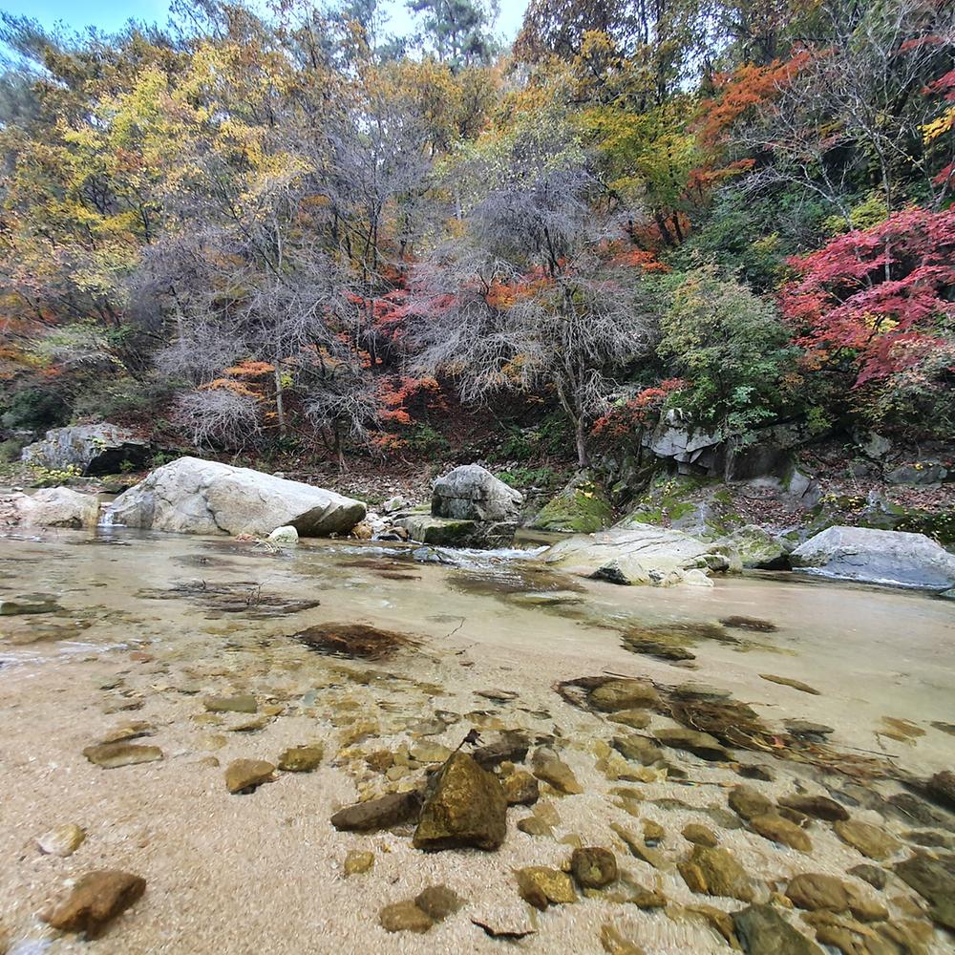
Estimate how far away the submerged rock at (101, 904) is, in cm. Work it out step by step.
Edge pixels: (60, 931), (129, 872)
Physical size ≈ 15.0 cm
Size in the image = √((129 − 60)² + (931 − 872)²) = 91 px
Focal length ≈ 460 px
Distance = focal length × physical size / size in the image = 460 × 15.0 / 91 = 75.8 cm
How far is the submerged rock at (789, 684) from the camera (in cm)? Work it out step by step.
Edge pixels: (759, 674), (820, 693)
Physical size ≈ 26.9 cm
Size in the image = √((820 − 759)² + (693 − 674)²) = 64 px
Distance = focal length × physical size / size in the image = 460 × 26.9 / 64 = 193.3 cm
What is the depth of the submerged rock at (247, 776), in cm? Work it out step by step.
Edge pixels: (224, 776), (274, 776)
Physical size ≈ 12.8 cm
Size in the image = 274 − 224 = 50 px
Distance = focal length × physical size / size in the image = 460 × 12.8 / 50 = 117.8 cm
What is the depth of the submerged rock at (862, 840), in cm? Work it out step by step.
Edge pixels: (836, 821), (891, 857)
Physical size ≈ 15.0 cm
Size in the image = √((891 − 836)² + (857 − 821)²) = 66 px
Distance = focal length × physical size / size in the image = 460 × 15.0 / 66 = 104.5 cm
